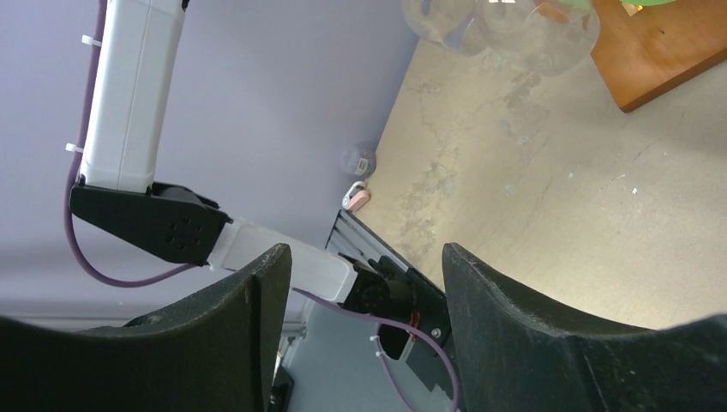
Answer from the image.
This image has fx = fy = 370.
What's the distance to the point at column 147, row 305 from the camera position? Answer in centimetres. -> 70.7 cm
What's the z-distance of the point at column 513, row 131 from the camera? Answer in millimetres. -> 522 mm
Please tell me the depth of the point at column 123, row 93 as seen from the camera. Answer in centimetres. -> 32.2 cm
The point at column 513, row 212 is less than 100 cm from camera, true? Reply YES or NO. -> YES
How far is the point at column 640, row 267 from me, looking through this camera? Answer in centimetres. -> 37.2 cm
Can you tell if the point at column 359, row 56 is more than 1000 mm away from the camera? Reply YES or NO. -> NO
